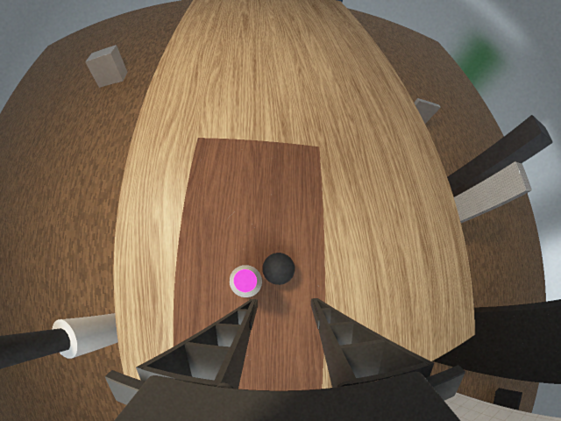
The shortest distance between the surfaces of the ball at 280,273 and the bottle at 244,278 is 8 mm.
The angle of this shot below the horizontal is 70 degrees.
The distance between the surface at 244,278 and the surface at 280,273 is 91 mm.
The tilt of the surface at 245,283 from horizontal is 0 degrees.
